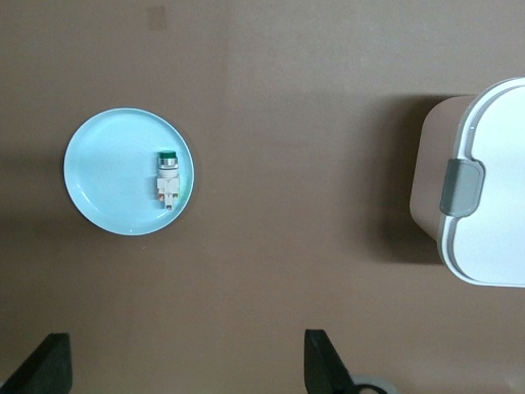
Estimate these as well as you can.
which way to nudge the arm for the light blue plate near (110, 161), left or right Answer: Should be left.
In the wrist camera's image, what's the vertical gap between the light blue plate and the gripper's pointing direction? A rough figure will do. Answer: Move 0.07 m up.
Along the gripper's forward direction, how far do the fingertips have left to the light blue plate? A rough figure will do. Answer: It's 0.42 m.
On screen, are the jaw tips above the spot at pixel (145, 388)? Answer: Yes.
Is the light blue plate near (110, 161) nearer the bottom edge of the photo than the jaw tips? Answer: No.
